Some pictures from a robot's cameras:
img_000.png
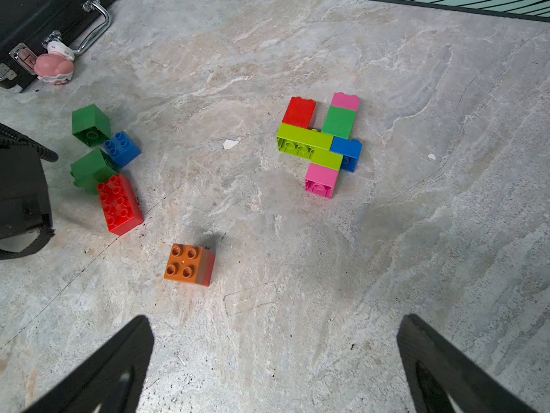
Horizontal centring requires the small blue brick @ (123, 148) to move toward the right.
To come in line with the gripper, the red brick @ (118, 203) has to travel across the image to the right.
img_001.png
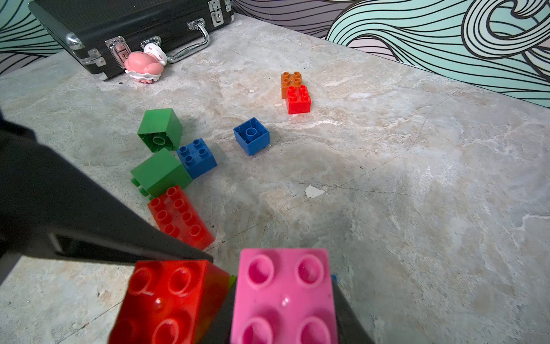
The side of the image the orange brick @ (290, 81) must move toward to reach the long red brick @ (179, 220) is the left.
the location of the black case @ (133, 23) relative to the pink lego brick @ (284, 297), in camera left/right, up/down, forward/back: 9.6 inches left, 10.3 inches up and 10.1 inches forward
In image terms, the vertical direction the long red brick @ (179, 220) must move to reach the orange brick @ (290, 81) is up.
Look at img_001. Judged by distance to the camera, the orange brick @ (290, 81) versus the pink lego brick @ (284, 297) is farther.
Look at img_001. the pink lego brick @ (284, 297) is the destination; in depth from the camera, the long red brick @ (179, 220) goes closer
